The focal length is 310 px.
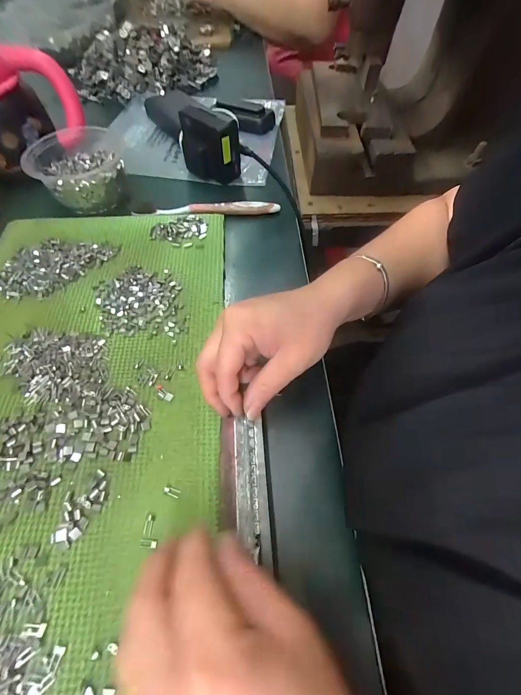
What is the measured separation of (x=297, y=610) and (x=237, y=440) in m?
0.101

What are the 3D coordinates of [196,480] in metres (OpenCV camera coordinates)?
(-0.047, 0.098, 0.229)

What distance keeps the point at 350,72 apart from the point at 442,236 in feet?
1.215

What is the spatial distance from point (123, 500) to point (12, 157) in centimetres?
45.4

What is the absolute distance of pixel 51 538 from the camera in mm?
208

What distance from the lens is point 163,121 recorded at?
0.505 m

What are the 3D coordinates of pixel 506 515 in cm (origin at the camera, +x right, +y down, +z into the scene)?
(9.4, 6.4, 11.9)

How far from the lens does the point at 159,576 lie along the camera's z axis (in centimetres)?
15.0

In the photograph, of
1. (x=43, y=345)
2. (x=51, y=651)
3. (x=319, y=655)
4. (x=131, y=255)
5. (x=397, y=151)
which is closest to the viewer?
(x=319, y=655)

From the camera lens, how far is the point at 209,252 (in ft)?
1.146

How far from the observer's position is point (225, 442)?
246mm

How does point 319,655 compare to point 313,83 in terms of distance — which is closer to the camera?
point 319,655

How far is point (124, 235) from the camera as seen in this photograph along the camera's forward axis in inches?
14.32

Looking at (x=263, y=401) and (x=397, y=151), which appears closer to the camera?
(x=263, y=401)

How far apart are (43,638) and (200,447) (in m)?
0.137

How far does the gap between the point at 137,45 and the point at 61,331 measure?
0.607 metres

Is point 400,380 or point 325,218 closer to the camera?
point 400,380

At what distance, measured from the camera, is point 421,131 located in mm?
420

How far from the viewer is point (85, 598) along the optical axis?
195 mm

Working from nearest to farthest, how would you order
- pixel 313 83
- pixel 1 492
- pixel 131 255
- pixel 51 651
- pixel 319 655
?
pixel 319 655 < pixel 51 651 < pixel 1 492 < pixel 131 255 < pixel 313 83

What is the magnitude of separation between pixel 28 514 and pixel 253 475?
6.31 inches

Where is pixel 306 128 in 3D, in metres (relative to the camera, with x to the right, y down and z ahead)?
(0.074, -0.351, 0.498)

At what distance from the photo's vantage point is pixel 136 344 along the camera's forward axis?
0.290m
